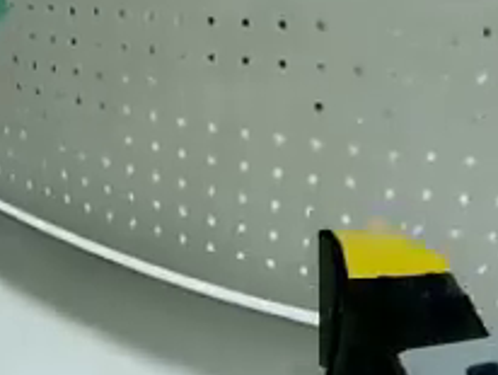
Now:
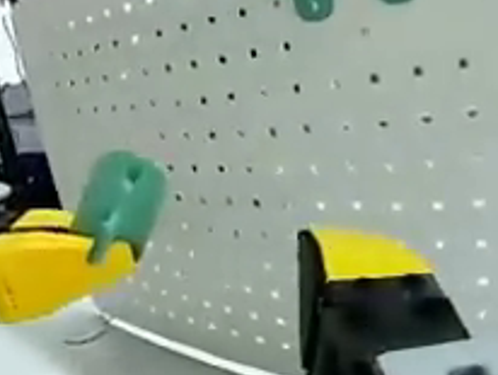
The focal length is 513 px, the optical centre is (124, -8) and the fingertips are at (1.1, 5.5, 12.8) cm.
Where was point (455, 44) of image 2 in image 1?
out of view
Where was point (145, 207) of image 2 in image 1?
out of view
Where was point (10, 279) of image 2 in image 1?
out of view
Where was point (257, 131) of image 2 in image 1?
[87, 12]
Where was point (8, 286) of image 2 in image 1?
out of view
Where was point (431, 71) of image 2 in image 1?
out of view
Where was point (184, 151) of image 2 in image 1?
[27, 20]
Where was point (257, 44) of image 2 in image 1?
out of view
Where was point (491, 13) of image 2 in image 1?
out of view
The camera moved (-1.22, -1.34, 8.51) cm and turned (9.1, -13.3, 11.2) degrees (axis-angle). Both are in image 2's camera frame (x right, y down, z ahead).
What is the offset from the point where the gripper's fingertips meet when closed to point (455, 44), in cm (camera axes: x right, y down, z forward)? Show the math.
In image 1: out of view, so can't triangulate
Depth ≈ 21.3 cm
Right of the camera ≈ 16.2 cm
Down from the camera ≈ 2.6 cm
Offset = (right, down, depth) - fingertips = (16.2, 2.6, 21.3) - (1.1, 5.5, 12.8) = (15.1, -2.9, 8.5) cm
Would closing now pinch that exact spot? no
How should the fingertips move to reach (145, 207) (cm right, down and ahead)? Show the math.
In image 1: out of view, so can't triangulate
Depth ≈ 16.9 cm
Right of the camera ≈ 0.7 cm
Down from the camera ≈ 7.5 cm
Offset = (right, down, depth) - fingertips = (0.7, 7.5, 16.9) - (1.1, 5.5, 12.8) = (-0.4, 2.0, 4.1) cm
Would closing now pinch that exact spot? no
